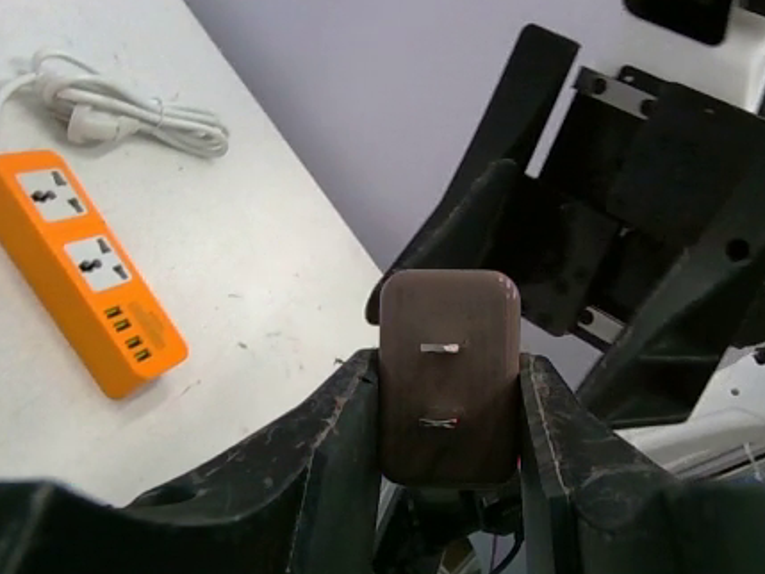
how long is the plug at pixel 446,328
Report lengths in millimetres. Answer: 40mm.
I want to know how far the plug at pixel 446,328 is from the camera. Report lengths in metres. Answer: 0.132m.
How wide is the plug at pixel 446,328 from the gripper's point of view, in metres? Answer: 0.026m.
